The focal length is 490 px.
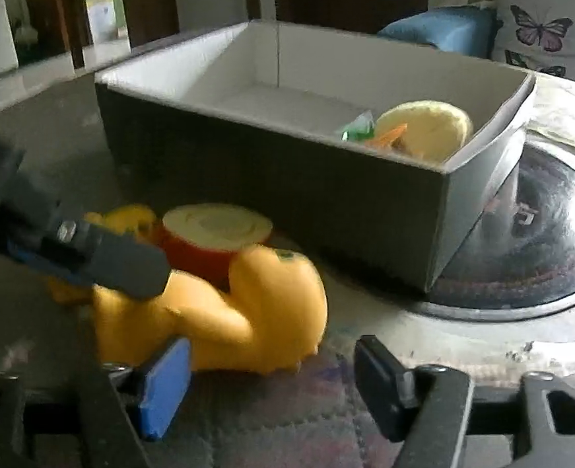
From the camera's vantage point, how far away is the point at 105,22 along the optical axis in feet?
12.860

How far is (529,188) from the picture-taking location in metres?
0.323

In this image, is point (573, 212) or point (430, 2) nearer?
point (573, 212)

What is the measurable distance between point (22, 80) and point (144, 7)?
153.0 centimetres

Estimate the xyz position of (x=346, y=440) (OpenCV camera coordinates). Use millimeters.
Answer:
(23, 80, 179)

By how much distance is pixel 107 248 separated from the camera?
0.152m

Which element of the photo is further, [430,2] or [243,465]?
[430,2]

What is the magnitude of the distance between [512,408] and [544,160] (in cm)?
32.9

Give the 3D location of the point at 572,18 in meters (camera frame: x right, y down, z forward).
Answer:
(0.912, -0.677, 1.255)

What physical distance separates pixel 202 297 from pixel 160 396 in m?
0.086

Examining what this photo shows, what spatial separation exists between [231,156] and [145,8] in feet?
10.087

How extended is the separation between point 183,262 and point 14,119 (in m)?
0.416

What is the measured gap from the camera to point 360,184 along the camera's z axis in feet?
0.773

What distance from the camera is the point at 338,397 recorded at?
0.196 metres

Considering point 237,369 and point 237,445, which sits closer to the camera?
point 237,445

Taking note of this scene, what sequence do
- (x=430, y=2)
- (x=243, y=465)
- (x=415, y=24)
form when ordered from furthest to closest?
(x=430, y=2)
(x=415, y=24)
(x=243, y=465)

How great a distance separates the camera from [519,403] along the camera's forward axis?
0.269 feet

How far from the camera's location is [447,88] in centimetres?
36.6

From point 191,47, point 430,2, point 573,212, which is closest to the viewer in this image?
point 573,212

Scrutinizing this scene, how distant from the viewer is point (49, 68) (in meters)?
3.695

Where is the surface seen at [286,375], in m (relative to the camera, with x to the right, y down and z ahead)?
(0.000, 0.061, 0.207)

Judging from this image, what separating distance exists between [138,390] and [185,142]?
23.4 cm

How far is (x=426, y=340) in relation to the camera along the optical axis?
0.723 feet
